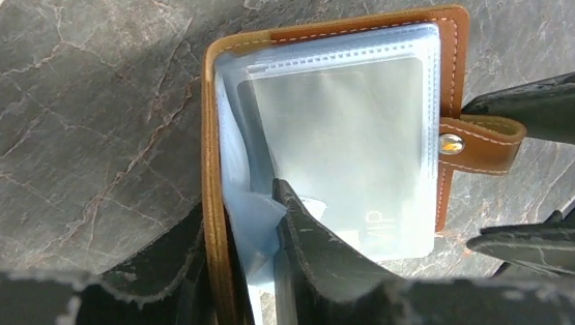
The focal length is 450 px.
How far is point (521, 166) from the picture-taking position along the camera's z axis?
29.8 cm

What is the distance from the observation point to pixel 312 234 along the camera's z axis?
0.098 metres

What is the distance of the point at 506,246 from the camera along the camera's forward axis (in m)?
0.135

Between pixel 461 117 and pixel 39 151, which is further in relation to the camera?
pixel 461 117

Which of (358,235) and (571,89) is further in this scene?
(358,235)

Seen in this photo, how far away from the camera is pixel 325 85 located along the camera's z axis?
131 millimetres

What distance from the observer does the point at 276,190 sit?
13.1 centimetres

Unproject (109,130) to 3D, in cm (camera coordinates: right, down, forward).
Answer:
(-5.6, -1.0, 13.7)

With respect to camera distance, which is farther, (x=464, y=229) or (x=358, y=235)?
(x=464, y=229)

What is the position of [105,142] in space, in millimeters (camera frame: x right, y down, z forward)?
(-58, -6, 138)

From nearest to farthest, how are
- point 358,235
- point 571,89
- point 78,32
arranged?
point 78,32 → point 571,89 → point 358,235

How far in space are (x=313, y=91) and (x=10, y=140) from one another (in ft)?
0.290

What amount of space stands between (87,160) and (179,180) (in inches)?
1.30

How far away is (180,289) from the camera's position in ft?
0.212

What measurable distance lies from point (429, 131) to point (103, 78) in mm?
102

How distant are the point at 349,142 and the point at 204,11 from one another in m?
0.063

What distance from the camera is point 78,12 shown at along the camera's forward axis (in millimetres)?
121

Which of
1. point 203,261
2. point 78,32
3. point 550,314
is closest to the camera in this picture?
point 550,314

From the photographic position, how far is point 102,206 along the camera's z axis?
0.144 m

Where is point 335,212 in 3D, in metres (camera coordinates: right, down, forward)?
(0.016, 0.018, 0.162)

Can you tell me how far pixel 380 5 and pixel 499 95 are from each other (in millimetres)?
62

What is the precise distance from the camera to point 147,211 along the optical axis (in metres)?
0.154

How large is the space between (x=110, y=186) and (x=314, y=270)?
0.092 meters
